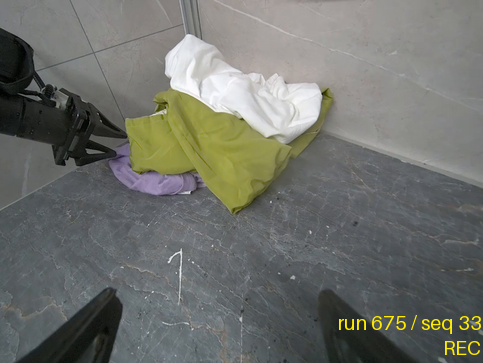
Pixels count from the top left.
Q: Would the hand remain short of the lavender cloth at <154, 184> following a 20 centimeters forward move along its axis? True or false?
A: true
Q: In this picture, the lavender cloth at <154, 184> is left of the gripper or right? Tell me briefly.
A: The answer is left.
